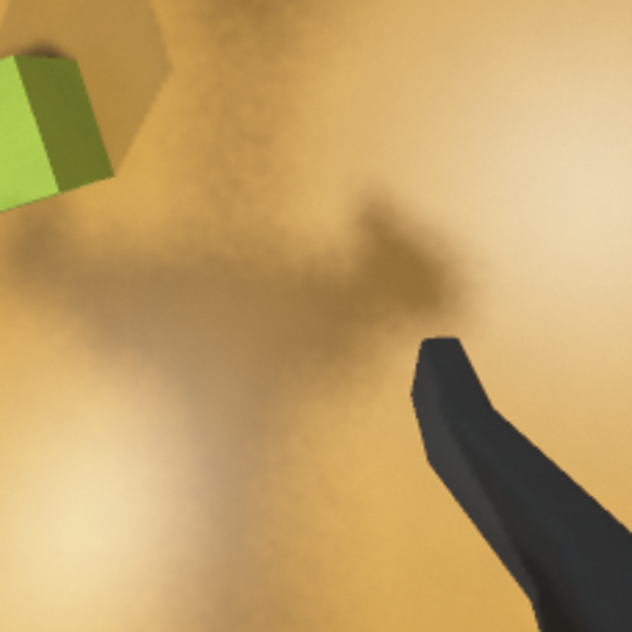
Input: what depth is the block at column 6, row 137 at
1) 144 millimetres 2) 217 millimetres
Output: 2) 217 millimetres
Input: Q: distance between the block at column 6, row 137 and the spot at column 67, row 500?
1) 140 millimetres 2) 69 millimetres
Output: 1) 140 millimetres
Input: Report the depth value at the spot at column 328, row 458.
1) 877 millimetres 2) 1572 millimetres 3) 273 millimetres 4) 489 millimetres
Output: 3) 273 millimetres
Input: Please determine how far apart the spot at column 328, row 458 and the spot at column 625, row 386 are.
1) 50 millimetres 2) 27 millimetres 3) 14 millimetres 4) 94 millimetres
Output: 4) 94 millimetres
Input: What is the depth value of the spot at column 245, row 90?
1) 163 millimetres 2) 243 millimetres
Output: 2) 243 millimetres
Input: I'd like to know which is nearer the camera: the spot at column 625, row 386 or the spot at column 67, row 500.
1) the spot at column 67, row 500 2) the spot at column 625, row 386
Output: 2) the spot at column 625, row 386
